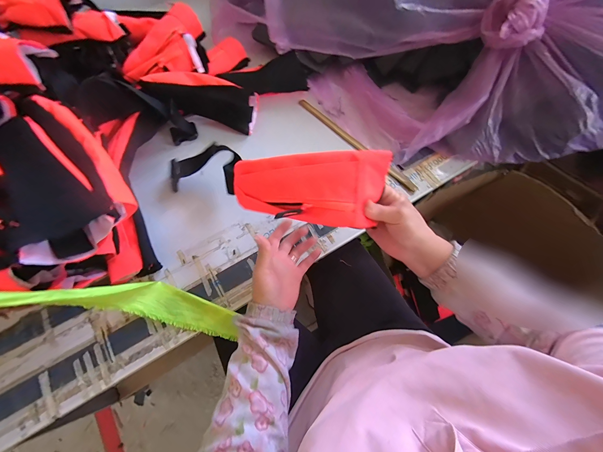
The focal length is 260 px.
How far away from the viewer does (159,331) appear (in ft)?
1.43

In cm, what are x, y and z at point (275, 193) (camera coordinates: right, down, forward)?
(-3.7, -4.6, 36.1)

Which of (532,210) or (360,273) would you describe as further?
(532,210)

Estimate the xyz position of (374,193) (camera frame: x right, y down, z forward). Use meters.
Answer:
(0.098, -0.044, 0.344)

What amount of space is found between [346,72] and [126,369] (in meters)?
0.76

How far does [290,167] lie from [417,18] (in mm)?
411

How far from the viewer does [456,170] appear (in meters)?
0.56

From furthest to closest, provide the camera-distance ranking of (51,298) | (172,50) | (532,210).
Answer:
(532,210)
(172,50)
(51,298)

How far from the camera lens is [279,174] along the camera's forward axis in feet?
1.17

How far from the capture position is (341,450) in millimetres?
215

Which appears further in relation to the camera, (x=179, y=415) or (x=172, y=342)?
(x=179, y=415)

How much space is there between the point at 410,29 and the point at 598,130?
0.39 m

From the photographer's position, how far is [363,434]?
0.22m

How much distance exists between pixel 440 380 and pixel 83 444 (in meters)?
1.36

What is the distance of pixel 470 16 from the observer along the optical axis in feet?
1.55

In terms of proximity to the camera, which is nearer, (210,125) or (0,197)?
(0,197)

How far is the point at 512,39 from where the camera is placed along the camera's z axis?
0.44 m

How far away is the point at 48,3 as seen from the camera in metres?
0.47

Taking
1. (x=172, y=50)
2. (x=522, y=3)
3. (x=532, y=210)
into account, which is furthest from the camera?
(x=532, y=210)

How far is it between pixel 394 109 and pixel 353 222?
0.35 meters

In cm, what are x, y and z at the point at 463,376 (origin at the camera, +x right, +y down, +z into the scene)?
(15.5, 14.4, 24.4)

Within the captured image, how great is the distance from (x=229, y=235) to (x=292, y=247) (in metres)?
0.14

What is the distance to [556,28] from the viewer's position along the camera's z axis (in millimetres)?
429
